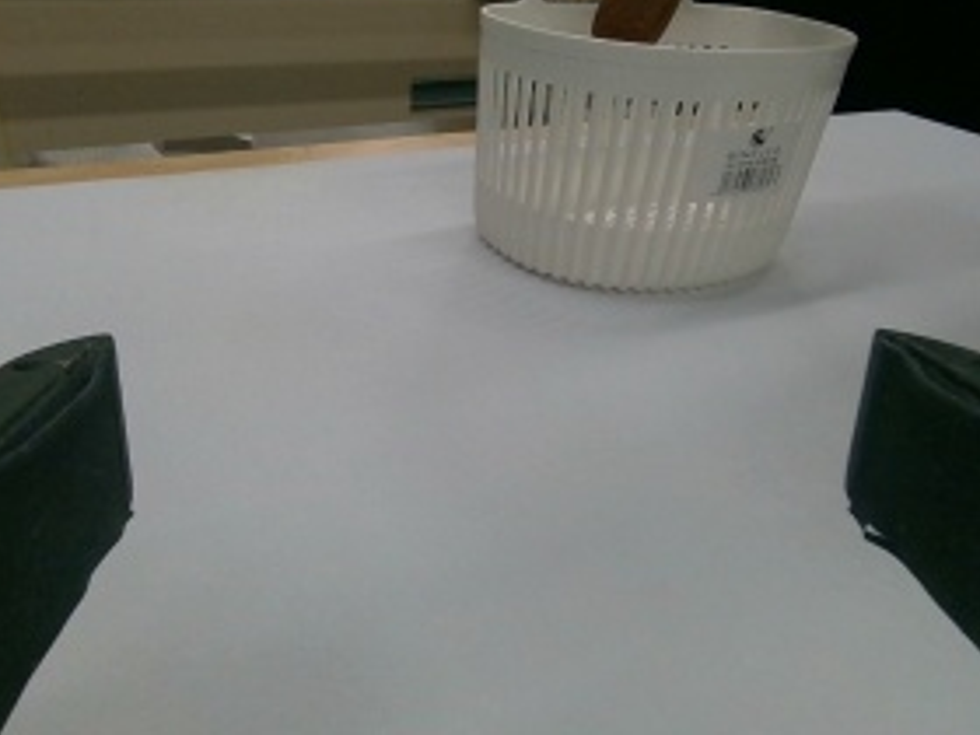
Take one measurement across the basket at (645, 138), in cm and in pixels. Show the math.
Real span: about 14.8 cm
Edge pixels: (485, 46), (796, 206)
Apparent span = sqrt((796 - 485)^2 + (206 - 46)^2) = 350 px
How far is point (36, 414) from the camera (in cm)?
7.0
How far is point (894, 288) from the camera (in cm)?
33.9
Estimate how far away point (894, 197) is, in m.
0.444
